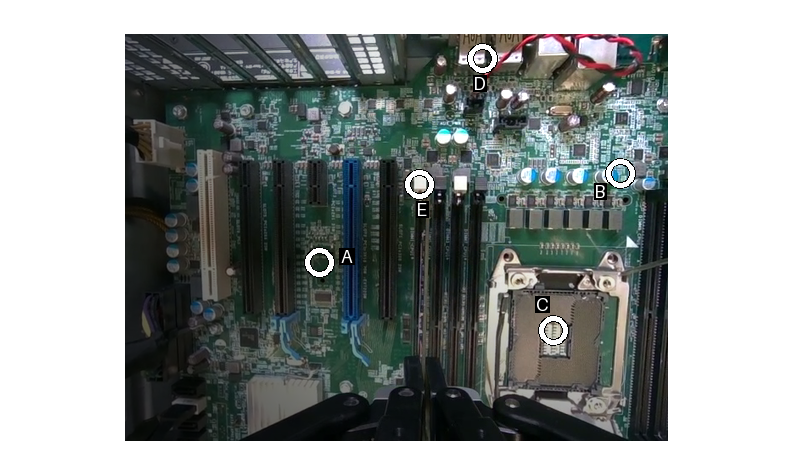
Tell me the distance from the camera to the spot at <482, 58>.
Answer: 16.6 cm
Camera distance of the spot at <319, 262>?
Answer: 20.0 cm
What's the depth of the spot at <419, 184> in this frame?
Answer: 17.2 cm
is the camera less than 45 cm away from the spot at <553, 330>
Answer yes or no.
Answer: yes
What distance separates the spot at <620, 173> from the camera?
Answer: 18.0 cm
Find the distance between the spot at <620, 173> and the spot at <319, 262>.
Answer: 17.7 cm
